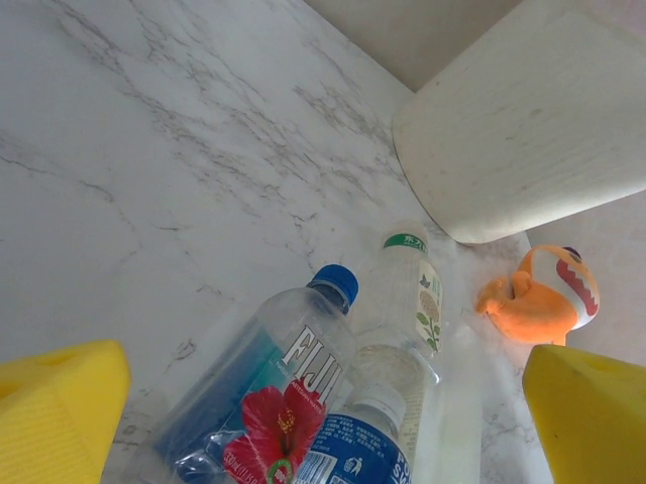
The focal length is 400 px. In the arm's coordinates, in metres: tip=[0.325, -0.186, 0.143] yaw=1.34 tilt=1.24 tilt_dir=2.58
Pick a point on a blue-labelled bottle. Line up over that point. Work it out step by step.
Blue-labelled bottle: at (353, 459)
Going straight down, the gripper lands at: (125, 423)
Error right in the picture ≈ 0.088 m
Error up in the picture ≈ -0.010 m
Picture right, in the arm's axes = (cos(yaw), sin(yaw)) = (cos(1.34), sin(1.34)) = (0.229, 0.973)
Picture up, in the arm's axes = (-sin(yaw), cos(yaw)) = (-0.973, 0.229)
Move = error right × picture right + error up × picture up = 0.088 × (0.229, 0.973) + (-0.010) × (-0.973, 0.229) = (0.030, 0.083) m
New position = tip + move = (0.325, -0.186) + (0.030, 0.083) = (0.355, -0.103) m
Distance to move = √(0.030² + 0.083²) = 0.088 m
Lined up already (within 0.02 m)? 0.088 ≥ 0.02, so no
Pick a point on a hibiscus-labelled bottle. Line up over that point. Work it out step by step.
Hibiscus-labelled bottle: at (288, 379)
Going straight down, the gripper lands at: (125, 423)
Error right in the picture ≈ 0.050 m
Error up in the picture ≈ 0.020 m
Picture right, in the arm's axes = (cos(yaw), sin(yaw)) = (cos(1.34), sin(1.34)) = (0.229, 0.973)
Picture up, in the arm's axes = (-sin(yaw), cos(yaw)) = (-0.973, 0.229)
Move = error right × picture right + error up × picture up = 0.050 × (0.229, 0.973) + 0.020 × (-0.973, 0.229) = (-0.008, 0.053) m
New position = tip + move = (0.325, -0.186) + (-0.008, 0.053) = (0.317, -0.133) m
Distance to move = √((-0.008)² + 0.053²) = 0.054 m
Lined up already (within 0.02 m)? 0.054 ≥ 0.02, so no
